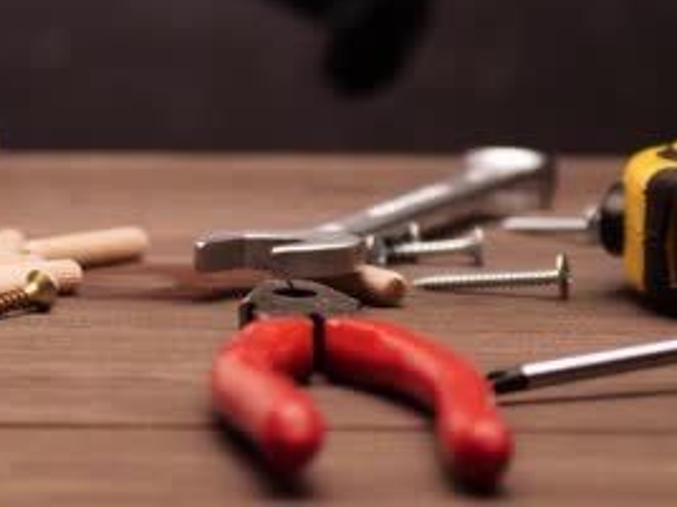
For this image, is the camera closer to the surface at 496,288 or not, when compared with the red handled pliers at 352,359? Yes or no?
No.
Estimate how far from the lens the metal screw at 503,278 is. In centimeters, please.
61.8 cm.
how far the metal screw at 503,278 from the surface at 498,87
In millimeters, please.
988 mm.
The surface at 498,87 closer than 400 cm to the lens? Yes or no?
Yes.
